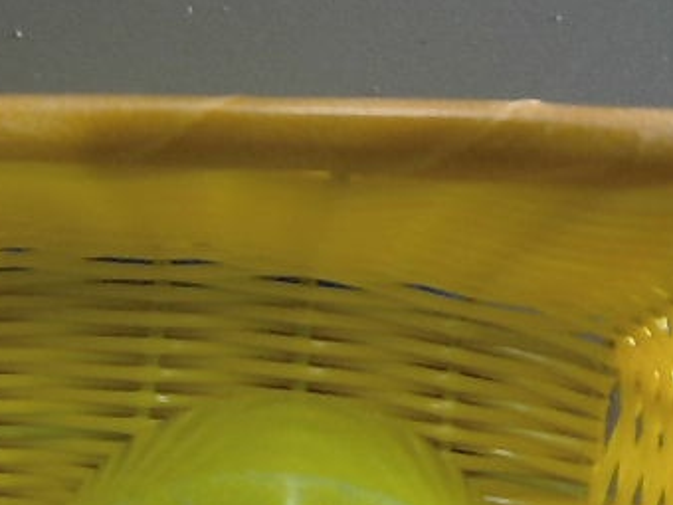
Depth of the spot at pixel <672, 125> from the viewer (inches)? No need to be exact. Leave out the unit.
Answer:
5
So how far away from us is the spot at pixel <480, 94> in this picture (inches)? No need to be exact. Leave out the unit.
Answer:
8
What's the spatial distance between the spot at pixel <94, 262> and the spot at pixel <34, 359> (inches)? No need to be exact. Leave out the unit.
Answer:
1
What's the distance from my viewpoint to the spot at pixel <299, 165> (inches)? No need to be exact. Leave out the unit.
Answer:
5
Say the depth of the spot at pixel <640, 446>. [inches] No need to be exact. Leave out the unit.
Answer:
7
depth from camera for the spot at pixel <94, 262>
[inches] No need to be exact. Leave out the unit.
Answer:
7
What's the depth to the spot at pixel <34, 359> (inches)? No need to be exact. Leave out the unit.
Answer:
8
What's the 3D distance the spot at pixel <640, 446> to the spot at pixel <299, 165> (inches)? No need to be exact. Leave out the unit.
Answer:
4
